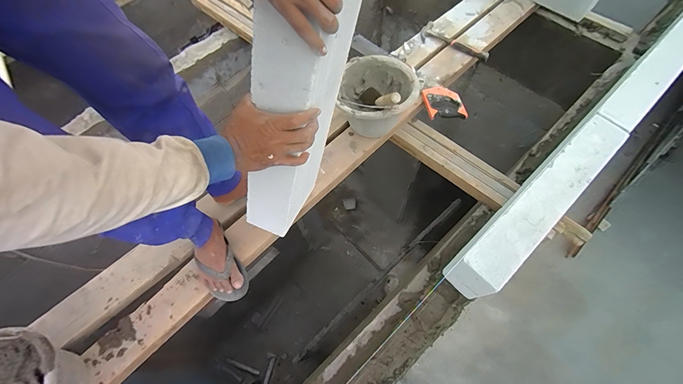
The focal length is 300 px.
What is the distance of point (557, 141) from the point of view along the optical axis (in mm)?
1064

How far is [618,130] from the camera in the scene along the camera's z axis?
0.813 metres

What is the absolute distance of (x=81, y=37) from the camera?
45.4 cm

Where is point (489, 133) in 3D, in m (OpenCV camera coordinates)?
(0.950, -0.379, 1.936)

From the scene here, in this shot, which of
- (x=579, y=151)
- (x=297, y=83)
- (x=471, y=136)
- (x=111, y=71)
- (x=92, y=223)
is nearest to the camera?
(x=92, y=223)

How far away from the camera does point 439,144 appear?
3.396ft

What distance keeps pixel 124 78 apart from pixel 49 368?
0.599 metres

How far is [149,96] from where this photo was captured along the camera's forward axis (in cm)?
57.4

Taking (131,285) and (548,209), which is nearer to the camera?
(548,209)

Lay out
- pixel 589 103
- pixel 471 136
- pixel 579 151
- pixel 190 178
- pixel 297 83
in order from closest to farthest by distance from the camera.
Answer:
1. pixel 190 178
2. pixel 297 83
3. pixel 579 151
4. pixel 589 103
5. pixel 471 136

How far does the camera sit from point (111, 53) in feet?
1.614

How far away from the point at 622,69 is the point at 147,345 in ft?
6.163

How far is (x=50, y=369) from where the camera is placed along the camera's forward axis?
0.609 m

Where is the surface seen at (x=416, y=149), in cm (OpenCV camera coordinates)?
(25.9, -14.8, 104.1)

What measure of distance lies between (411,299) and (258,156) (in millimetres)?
623

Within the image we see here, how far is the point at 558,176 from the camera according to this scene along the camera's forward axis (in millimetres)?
763

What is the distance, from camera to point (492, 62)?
1683 millimetres

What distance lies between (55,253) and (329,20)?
1740 mm

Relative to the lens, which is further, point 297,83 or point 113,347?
point 113,347

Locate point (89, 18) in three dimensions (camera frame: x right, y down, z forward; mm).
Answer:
(-377, -261, 451)

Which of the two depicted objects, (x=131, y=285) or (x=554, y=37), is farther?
(x=554, y=37)

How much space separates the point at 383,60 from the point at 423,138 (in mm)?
292

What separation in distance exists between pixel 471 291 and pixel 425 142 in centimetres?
50.4
